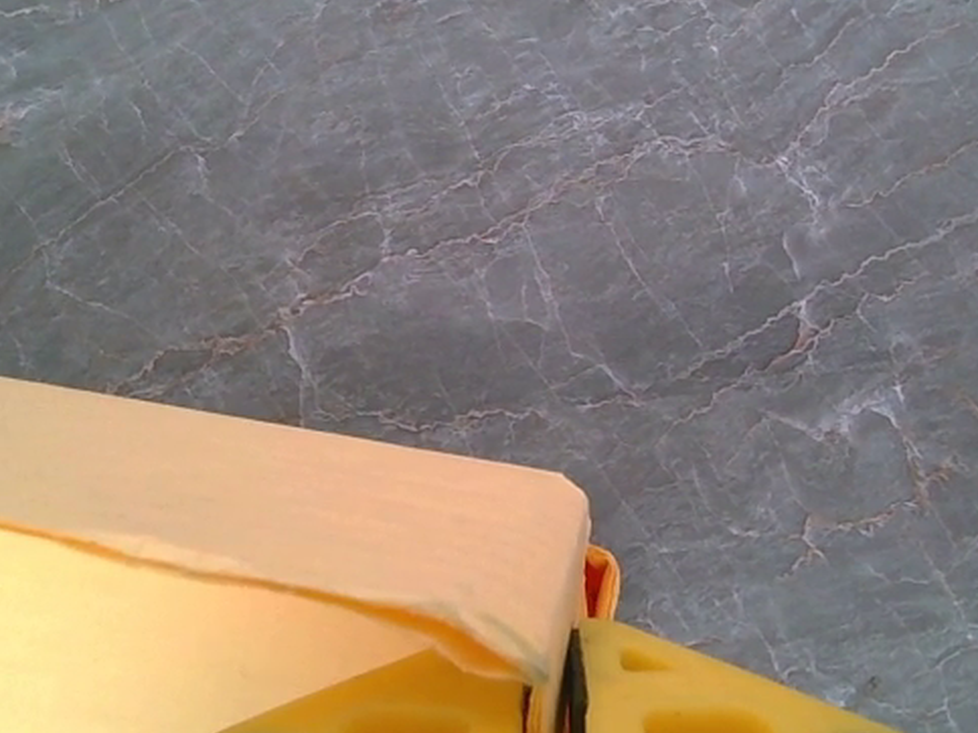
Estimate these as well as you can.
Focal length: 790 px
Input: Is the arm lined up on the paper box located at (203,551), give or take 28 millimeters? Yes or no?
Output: no
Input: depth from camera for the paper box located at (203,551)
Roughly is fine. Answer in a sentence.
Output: In camera coordinates, the paper box located at (203,551) has a depth of 93 millimeters.
